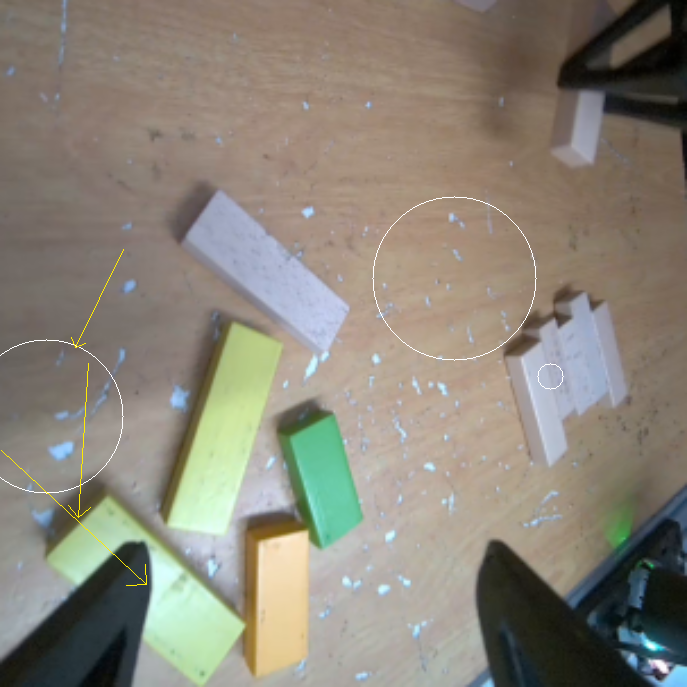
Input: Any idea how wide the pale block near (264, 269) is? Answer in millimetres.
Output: About 32 mm
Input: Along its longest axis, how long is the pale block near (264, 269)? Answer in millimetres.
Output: About 89 mm
